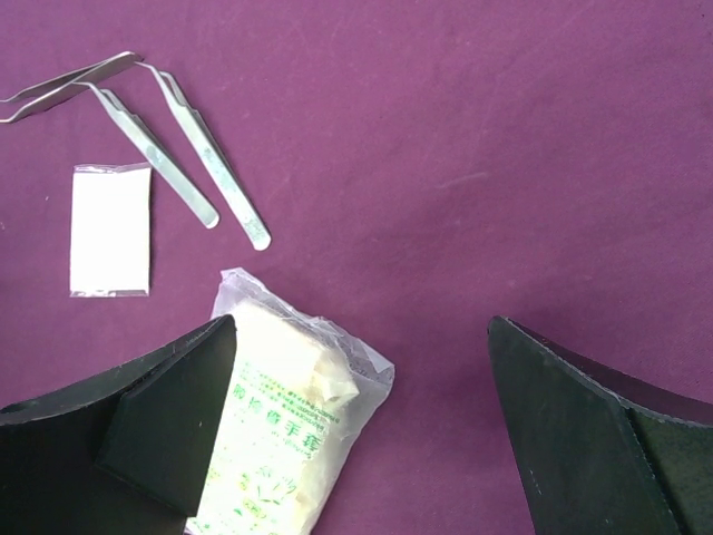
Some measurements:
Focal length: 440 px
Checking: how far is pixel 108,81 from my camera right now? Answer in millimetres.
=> Approx. 243 millimetres
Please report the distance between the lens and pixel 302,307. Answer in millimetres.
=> Approx. 199 millimetres
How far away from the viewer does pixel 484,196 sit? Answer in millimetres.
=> Approx. 171 millimetres
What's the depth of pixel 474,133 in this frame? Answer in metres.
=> Approx. 0.172 metres
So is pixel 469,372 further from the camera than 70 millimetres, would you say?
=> Yes
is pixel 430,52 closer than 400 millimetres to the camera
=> Yes
